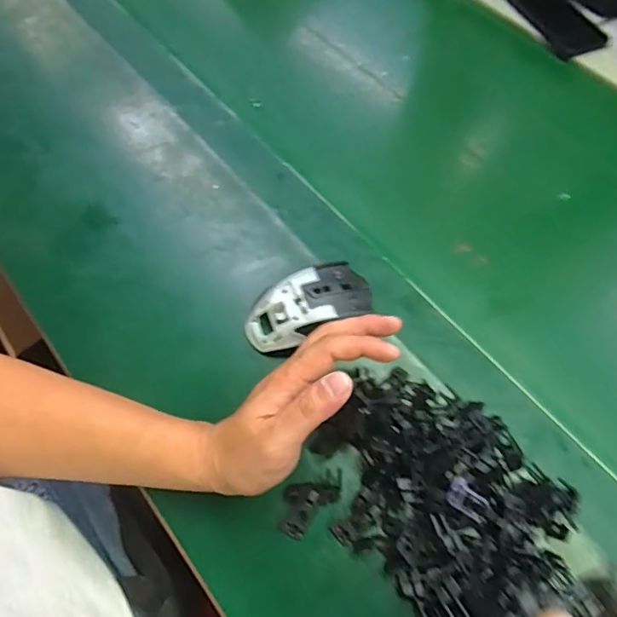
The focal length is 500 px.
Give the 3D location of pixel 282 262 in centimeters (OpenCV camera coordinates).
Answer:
(-2.6, -4.5, 49.5)

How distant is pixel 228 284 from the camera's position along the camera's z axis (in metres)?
0.487

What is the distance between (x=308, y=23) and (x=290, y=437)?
0.814 m

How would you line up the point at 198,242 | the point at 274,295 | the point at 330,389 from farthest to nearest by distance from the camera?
the point at 198,242 > the point at 274,295 > the point at 330,389

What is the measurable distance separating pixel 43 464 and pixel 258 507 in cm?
16.3

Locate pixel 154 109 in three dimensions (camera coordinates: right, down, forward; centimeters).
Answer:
(-17.9, -23.2, 58.3)

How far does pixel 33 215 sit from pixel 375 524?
45.4cm

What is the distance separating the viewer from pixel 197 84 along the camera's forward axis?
0.610 meters

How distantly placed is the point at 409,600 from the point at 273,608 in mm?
101

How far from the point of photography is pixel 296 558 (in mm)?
386

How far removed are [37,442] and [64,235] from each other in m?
0.242

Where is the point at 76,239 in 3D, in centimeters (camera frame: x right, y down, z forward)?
(-23.8, -7.0, 51.1)

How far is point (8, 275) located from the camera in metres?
0.484

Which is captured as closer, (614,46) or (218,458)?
(218,458)

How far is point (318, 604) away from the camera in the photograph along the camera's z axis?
1.221 ft

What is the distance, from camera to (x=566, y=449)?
41.4 centimetres

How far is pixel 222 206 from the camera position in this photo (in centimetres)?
51.9

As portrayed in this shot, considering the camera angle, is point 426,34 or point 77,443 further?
point 426,34

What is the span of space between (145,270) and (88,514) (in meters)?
0.231

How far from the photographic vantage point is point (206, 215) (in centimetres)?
51.3

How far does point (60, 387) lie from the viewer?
37.2cm

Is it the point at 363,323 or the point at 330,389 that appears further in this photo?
the point at 363,323

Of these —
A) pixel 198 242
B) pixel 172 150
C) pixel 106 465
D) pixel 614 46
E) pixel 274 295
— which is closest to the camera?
pixel 106 465
